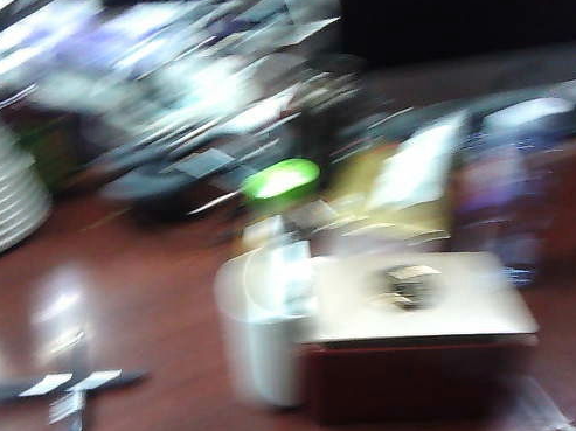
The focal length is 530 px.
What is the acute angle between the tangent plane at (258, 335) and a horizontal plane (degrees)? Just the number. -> 89
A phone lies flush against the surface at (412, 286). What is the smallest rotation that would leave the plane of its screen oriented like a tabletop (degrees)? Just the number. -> 1
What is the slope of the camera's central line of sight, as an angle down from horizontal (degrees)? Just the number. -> 33
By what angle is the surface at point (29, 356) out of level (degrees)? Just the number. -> 0
